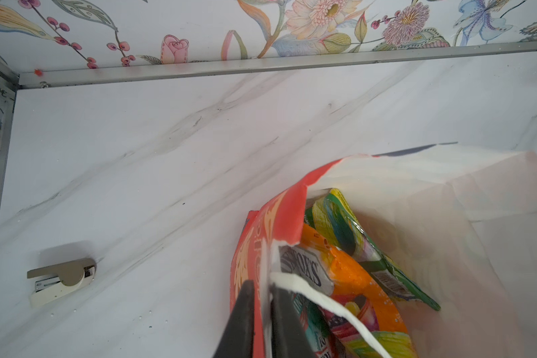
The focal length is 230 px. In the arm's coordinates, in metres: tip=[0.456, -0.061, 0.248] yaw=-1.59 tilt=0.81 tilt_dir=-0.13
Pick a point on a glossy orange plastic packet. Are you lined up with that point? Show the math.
Glossy orange plastic packet: at (351, 278)
Going straight down, the gripper lands at: (263, 294)
Offset right in the picture: about 0.075 m
Offset up in the picture: about -0.002 m
Picture right, in the arm's axes = (cos(yaw), sin(yaw)) = (cos(-1.59), sin(-1.59)) = (-0.019, -1.000)
Picture up, in the arm's axes = (-sin(yaw), cos(yaw)) = (1.000, -0.019)
Move = offset right * picture right + offset up * picture up = 0.075 * (-0.019, -1.000) + (-0.002) * (1.000, -0.019) = (-0.003, -0.075) m
Goal = tip + move = (0.456, -0.061) + (-0.003, -0.075) = (0.453, -0.136) m
Length of the move = sqrt((-0.003)^2 + (-0.075)^2) = 0.075 m
Lined up (within 0.02 m)? 0.075 >= 0.02, so no
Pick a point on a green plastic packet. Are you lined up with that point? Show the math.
Green plastic packet: at (344, 223)
Going straight down, the gripper lands at: (263, 294)
Offset right in the picture: about 0.080 m
Offset up in the picture: about 0.038 m
Picture right, in the arm's axes = (cos(yaw), sin(yaw)) = (cos(-1.59), sin(-1.59)) = (-0.019, -1.000)
Picture up, in the arm's axes = (-sin(yaw), cos(yaw)) = (1.000, -0.019)
Move = offset right * picture right + offset up * picture up = 0.080 * (-0.019, -1.000) + 0.038 * (1.000, -0.019) = (0.036, -0.081) m
Goal = tip + move = (0.456, -0.061) + (0.036, -0.081) = (0.492, -0.142) m
Length of the move = sqrt(0.036^2 + (-0.081)^2) = 0.089 m
Lined up (within 0.02 m)? 0.089 >= 0.02, so no
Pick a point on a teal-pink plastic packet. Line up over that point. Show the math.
Teal-pink plastic packet: at (315, 328)
Going straight down, the gripper lands at: (263, 294)
Offset right in the picture: about 0.062 m
Offset up in the picture: about -0.045 m
Picture right, in the arm's axes = (cos(yaw), sin(yaw)) = (cos(-1.59), sin(-1.59)) = (-0.019, -1.000)
Picture up, in the arm's axes = (-sin(yaw), cos(yaw)) = (1.000, -0.019)
Move = offset right * picture right + offset up * picture up = 0.062 * (-0.019, -1.000) + (-0.045) * (1.000, -0.019) = (-0.046, -0.061) m
Goal = tip + move = (0.456, -0.061) + (-0.046, -0.061) = (0.410, -0.122) m
Length of the move = sqrt((-0.046)^2 + (-0.061)^2) = 0.076 m
Already lined up (within 0.02 m)? 0.076 >= 0.02, so no
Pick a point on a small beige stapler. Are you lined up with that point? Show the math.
Small beige stapler: at (60, 280)
Going straight down, the gripper lands at: (263, 294)
Offset right in the picture: about -0.214 m
Offset up in the picture: about -0.014 m (measured in the arm's xy plane; from this camera angle, the point appears above the landing spot)
Picture right, in the arm's axes = (cos(yaw), sin(yaw)) = (cos(-1.59), sin(-1.59)) = (-0.019, -1.000)
Picture up, in the arm's axes = (-sin(yaw), cos(yaw)) = (1.000, -0.019)
Move = offset right * picture right + offset up * picture up = -0.214 * (-0.019, -1.000) + (-0.014) * (1.000, -0.019) = (-0.010, 0.214) m
Goal = tip + move = (0.456, -0.061) + (-0.010, 0.214) = (0.446, 0.153) m
Length of the move = sqrt((-0.010)^2 + 0.214^2) = 0.214 m
Lined up (within 0.02 m)? 0.214 >= 0.02, so no
